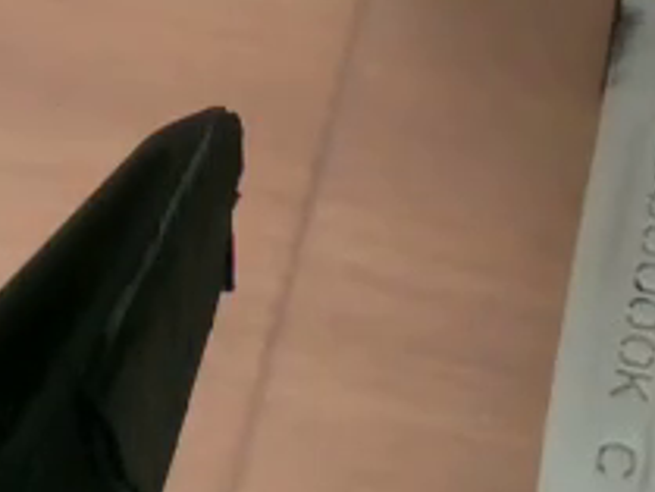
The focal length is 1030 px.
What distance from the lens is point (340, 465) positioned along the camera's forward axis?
0.255 metres

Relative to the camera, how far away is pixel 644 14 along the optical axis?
24.8 cm

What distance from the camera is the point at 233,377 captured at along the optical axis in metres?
0.264

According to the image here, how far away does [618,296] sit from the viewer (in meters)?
0.239

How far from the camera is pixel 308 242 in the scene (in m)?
0.265

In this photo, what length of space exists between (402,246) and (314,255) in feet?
0.072

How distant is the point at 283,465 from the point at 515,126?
3.91 inches

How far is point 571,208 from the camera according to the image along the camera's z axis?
24.9cm

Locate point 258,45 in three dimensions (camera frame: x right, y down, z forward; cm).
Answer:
(-1.7, -5.3, 27.7)

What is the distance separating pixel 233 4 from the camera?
28.1 centimetres

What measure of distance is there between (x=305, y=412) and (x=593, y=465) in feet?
0.231

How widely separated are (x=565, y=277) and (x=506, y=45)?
6.2 cm

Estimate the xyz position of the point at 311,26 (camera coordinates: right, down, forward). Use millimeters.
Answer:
(-3, -58, 274)

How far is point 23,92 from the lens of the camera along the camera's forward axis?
293 mm

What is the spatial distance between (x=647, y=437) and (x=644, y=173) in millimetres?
63

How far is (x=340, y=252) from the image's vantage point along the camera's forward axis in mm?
263

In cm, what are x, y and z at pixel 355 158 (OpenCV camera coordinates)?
(0.8, -2.2, 26.5)
